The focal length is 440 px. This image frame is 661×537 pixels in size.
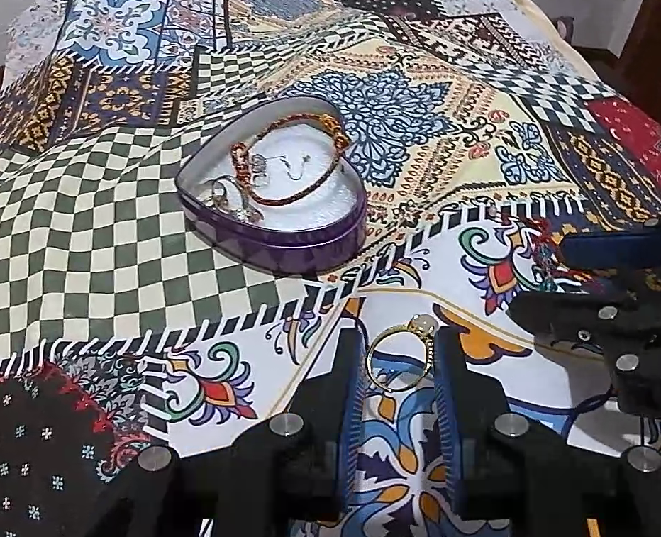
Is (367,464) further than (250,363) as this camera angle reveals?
No

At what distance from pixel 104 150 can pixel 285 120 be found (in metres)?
0.145

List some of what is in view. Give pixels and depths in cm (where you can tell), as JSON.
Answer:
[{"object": "purple heart-shaped tin", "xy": [287, 240], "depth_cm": 20.1}, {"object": "gold ring", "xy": [401, 364]}, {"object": "patchwork cloth", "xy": [470, 116], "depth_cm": 25.4}, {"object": "braided red-gold bracelet", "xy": [294, 194]}]

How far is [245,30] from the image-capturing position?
473mm

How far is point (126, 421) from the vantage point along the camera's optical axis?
167 millimetres

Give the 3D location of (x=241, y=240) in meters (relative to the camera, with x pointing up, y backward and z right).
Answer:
(0.013, -0.214, -0.044)

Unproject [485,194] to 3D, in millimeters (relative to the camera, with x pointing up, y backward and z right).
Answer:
(38, -210, 79)

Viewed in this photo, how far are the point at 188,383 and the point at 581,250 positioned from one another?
0.188m

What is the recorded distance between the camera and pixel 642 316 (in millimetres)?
111

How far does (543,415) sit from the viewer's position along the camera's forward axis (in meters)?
0.137

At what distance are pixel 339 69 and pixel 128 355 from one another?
26.6cm

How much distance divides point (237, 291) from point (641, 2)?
2.295 meters

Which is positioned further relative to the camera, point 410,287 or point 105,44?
point 105,44

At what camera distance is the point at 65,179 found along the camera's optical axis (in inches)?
9.65

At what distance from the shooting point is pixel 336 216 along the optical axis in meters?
0.202

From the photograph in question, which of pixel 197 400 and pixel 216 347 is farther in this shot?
pixel 216 347

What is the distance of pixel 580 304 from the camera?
137 mm

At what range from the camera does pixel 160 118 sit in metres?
0.331
